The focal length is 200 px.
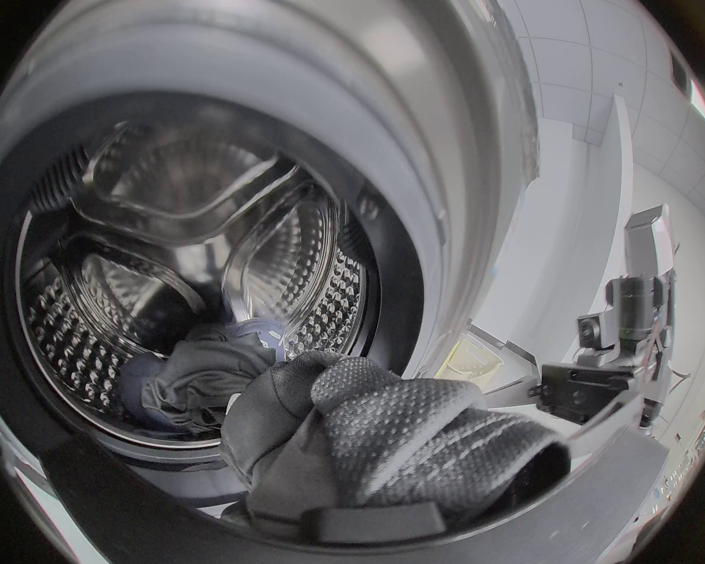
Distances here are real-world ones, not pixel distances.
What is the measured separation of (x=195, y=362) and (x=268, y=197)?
263 millimetres

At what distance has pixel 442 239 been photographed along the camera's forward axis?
0.341 ft

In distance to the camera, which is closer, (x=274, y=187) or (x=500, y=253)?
(x=500, y=253)

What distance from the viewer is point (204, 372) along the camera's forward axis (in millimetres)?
185

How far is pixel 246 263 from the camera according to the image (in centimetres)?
30.7

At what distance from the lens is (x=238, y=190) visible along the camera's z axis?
10.08 inches

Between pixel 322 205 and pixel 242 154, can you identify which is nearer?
pixel 242 154

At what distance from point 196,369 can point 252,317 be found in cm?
18.0

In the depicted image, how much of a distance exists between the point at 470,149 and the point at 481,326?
2.515 m

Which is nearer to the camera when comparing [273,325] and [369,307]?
[369,307]

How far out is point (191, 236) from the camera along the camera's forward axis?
0.235 m

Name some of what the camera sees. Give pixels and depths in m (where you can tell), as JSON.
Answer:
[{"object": "garment", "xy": [381, 434]}, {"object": "drum", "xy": [178, 245], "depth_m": 0.228}]

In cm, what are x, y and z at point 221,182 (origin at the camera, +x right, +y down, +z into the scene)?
(-19.4, -14.6, 23.6)

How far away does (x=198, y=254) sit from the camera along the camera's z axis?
0.251 meters

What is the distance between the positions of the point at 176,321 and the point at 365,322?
0.334 m

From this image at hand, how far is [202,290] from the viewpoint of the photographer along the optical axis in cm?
27.5

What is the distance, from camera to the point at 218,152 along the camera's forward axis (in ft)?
0.705

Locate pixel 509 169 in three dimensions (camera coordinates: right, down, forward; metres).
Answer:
(0.133, -0.093, 0.123)
